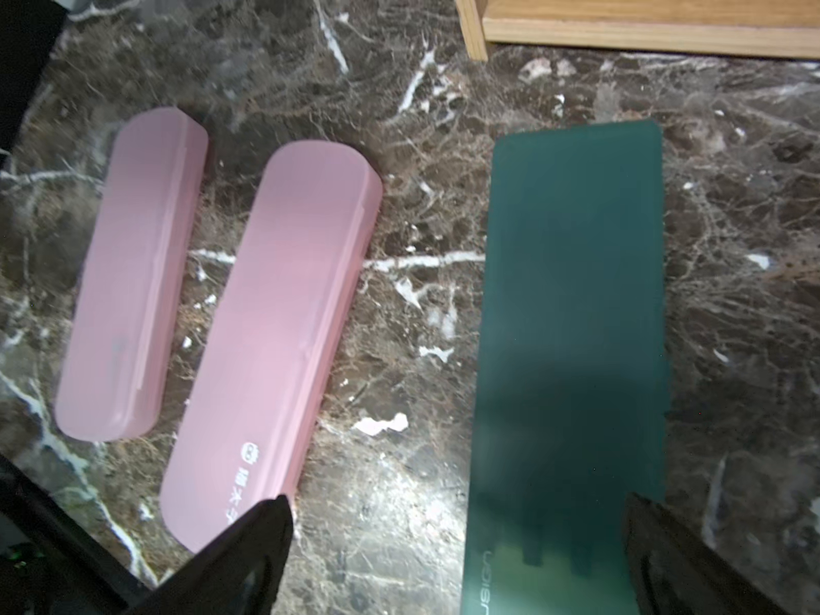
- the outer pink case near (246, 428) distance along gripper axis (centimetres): 7.5
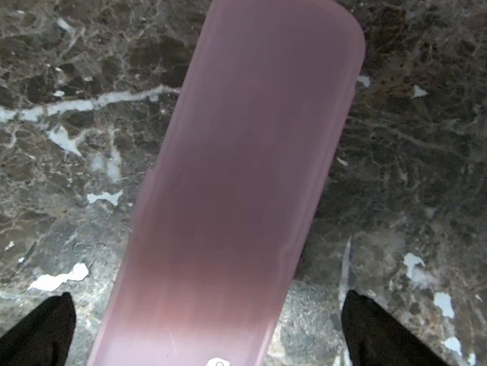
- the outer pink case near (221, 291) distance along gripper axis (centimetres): 2.2
